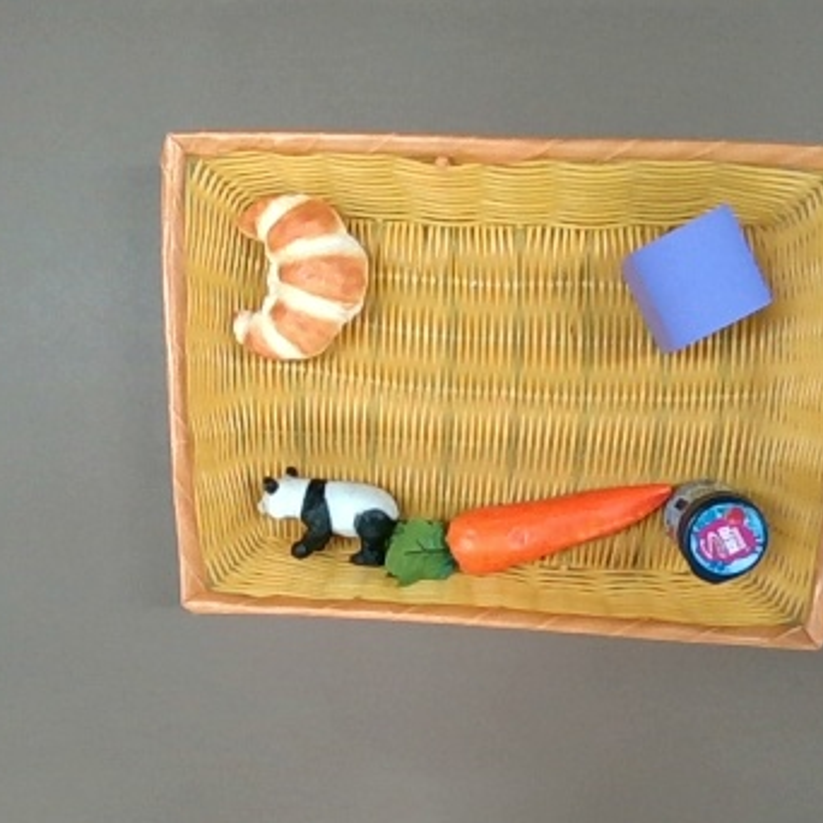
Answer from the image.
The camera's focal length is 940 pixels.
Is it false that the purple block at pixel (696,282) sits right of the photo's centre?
no
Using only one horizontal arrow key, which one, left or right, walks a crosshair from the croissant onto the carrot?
right
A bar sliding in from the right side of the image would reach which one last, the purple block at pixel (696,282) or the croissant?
the croissant
